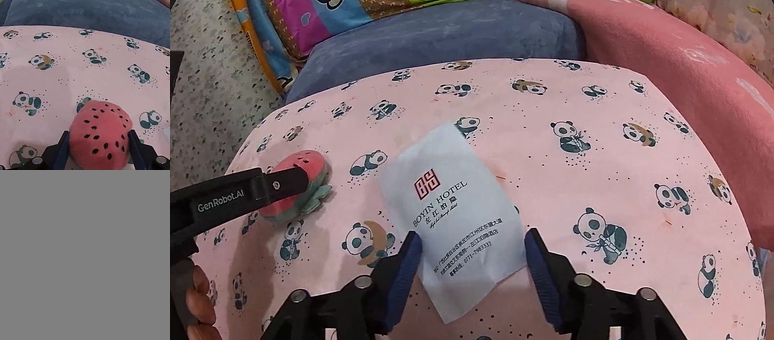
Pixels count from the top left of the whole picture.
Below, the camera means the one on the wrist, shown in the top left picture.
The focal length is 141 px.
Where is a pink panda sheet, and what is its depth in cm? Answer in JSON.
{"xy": [11, 85], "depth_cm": 15.5}
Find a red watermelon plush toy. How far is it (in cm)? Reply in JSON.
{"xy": [100, 140], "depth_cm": 10.1}
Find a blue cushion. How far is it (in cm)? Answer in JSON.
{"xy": [93, 9], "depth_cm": 32.7}
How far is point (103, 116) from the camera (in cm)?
11.7
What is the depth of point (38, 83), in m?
0.16
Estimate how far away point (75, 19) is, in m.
0.31
